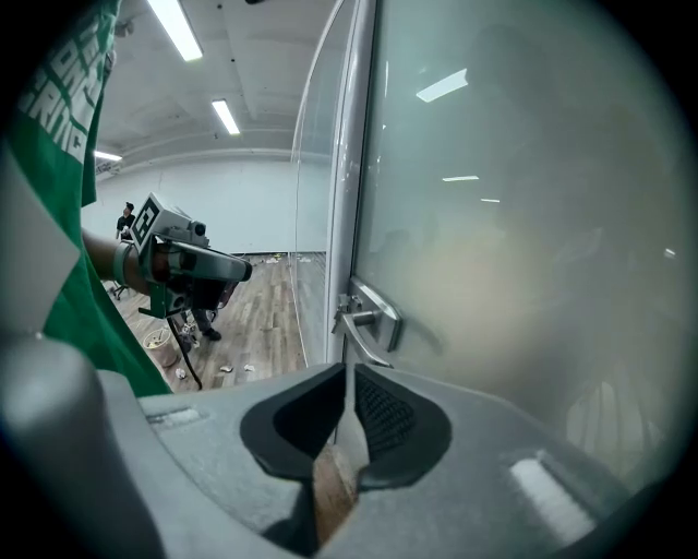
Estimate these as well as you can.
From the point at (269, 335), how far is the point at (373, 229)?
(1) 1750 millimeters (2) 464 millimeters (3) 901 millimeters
1
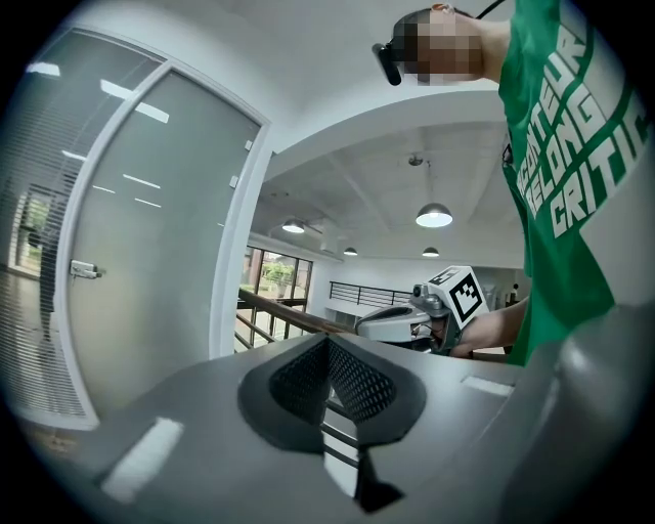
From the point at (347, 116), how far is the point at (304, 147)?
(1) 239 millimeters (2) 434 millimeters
2
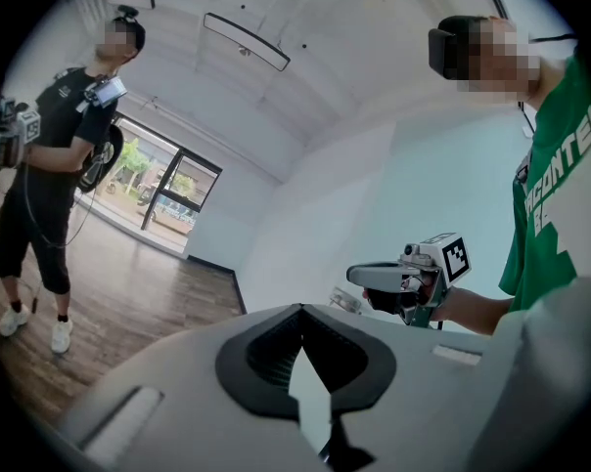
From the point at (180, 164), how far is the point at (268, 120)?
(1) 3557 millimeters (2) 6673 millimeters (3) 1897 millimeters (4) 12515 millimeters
3
